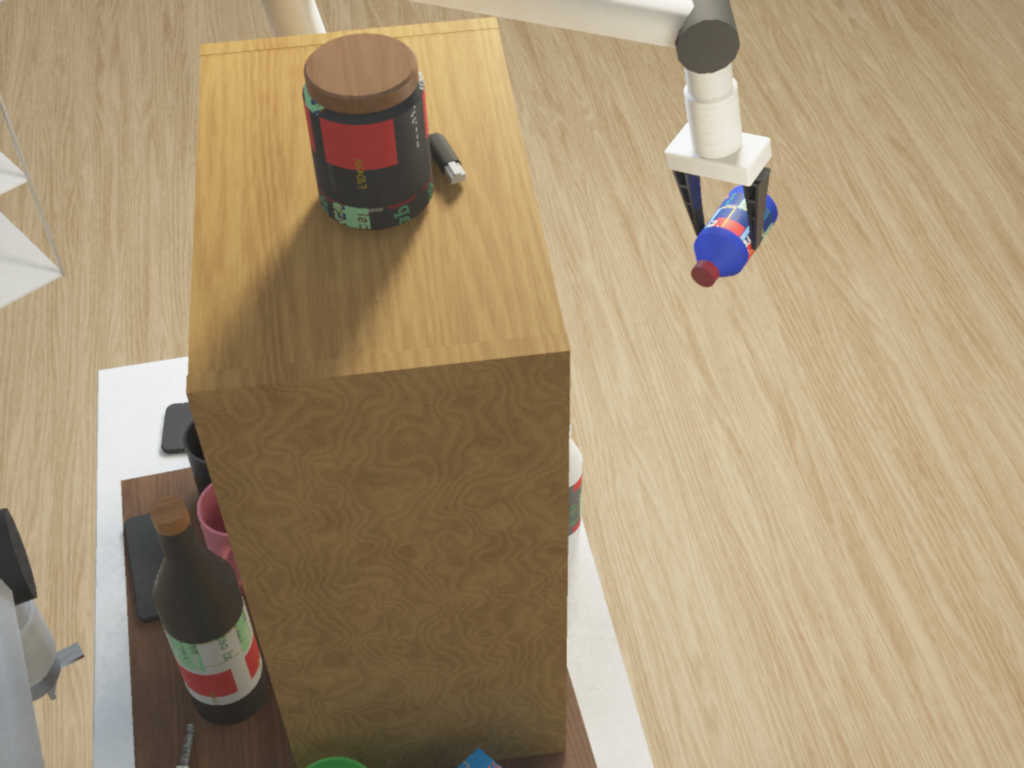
camera proximity the jar seen at 368,130 vs the bottle seen at 727,239: jar
closest to lens, the point at 403,721 or the plug seen at 446,158: plug seen at 446,158
the point at 381,745 range from camera (centimeters): 126
